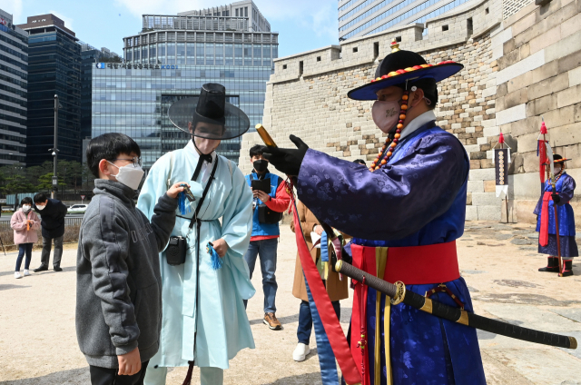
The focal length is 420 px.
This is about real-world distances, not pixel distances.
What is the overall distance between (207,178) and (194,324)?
3.01 feet

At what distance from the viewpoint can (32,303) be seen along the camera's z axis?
5.49 metres

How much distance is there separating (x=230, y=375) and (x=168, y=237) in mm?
1379

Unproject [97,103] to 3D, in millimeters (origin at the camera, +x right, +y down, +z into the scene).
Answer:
(-30872, -14310, 67750)

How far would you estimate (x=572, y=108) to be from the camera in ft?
32.8

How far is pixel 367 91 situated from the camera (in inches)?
67.6

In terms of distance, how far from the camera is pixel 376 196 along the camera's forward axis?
3.96 feet

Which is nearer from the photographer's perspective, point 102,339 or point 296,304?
point 102,339

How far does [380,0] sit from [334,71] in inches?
2247

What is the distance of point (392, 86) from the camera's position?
63.3 inches

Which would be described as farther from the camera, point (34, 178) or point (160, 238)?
point (34, 178)

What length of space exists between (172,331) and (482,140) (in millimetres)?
14982

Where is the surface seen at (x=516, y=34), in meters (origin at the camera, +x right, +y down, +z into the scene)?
(6.62, -4.61, 12.38)

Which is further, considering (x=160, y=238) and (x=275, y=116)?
(x=275, y=116)

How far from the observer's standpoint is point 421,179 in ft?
4.07

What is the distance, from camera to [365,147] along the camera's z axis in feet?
61.4

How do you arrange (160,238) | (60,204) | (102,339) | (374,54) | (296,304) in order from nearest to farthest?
(102,339) < (160,238) < (296,304) < (60,204) < (374,54)

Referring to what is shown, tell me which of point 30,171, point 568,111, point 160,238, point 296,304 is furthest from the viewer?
point 30,171

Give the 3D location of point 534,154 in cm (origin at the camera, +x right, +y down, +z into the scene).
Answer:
(679, -105, 1180)

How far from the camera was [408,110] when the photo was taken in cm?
159

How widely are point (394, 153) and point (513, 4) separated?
1381 cm

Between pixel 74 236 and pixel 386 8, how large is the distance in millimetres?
67959

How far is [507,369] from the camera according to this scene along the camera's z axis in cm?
310
